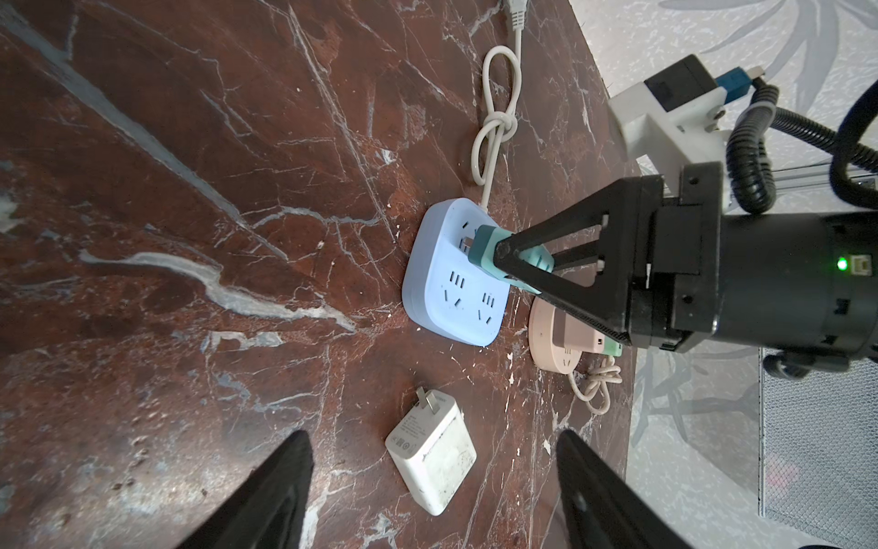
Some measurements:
If the image is read out row by row starting from the top, is the plug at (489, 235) reached after the white charger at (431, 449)?
A) no
B) yes
=> A
If your eyes travel up the frame, which of the white charger or the plug is the final one they meet?
A) the white charger
B) the plug
=> B
